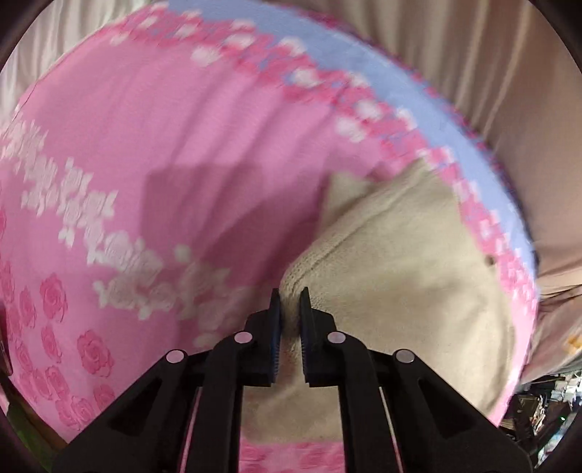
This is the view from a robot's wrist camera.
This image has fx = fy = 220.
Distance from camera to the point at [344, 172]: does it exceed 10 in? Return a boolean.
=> False
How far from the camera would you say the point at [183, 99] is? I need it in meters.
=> 0.163 m.
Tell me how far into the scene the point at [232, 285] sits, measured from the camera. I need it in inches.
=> 5.9 in.
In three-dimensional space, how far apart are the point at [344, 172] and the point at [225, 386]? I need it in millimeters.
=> 193 mm.
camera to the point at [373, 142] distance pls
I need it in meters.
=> 0.225 m.
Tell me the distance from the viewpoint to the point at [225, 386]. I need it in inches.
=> 2.1 in.
